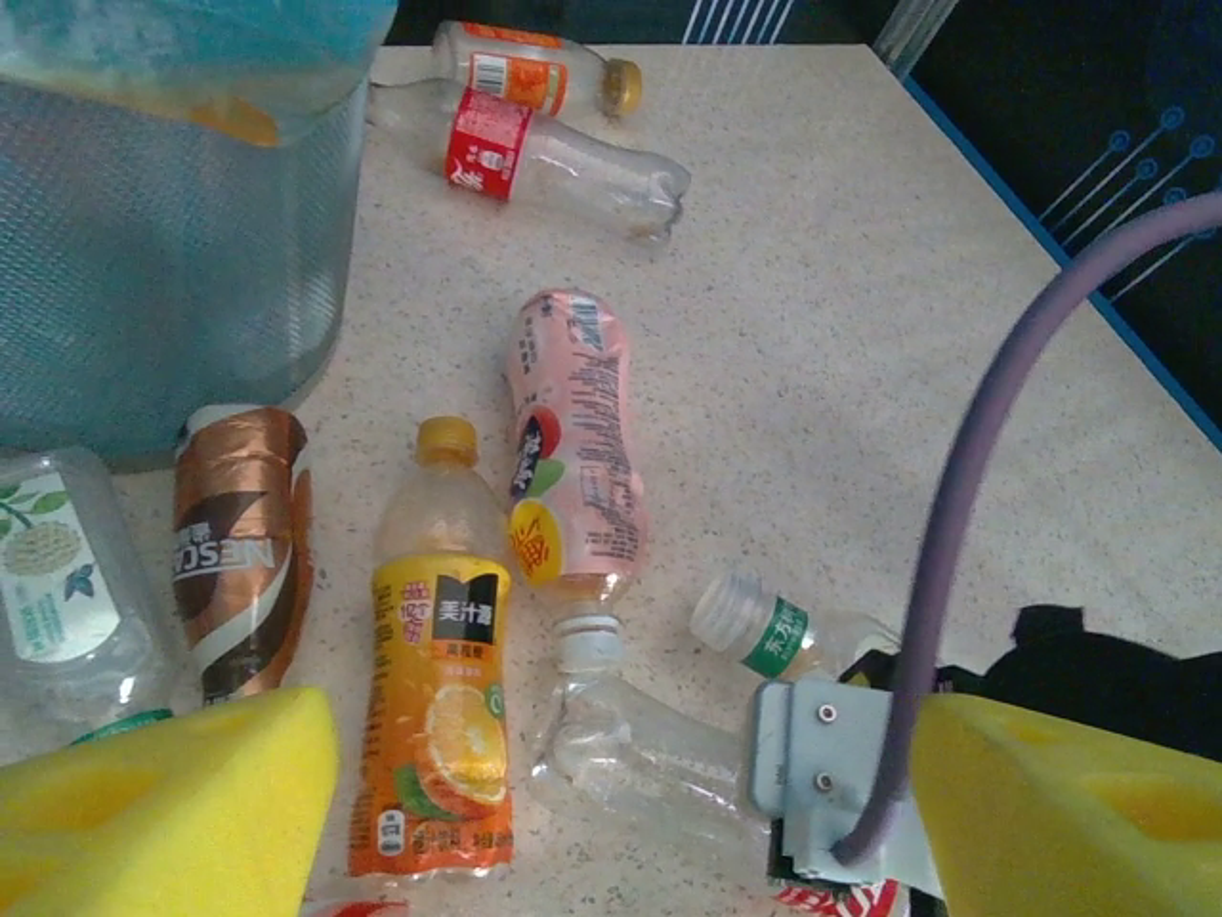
Judging by depth from the camera, is the orange-label bottle seen at [526, 65] closer or farther than the brown bottle seen at [239, 545]? Farther
To get the red-label bottle seen at [556, 161] over to the brown bottle seen at [239, 545], would it have to go right or left in the image? Left
To end up at the pink bottle seen at [577, 449], should the bin seen at [174, 251] be nudged left or right? Right
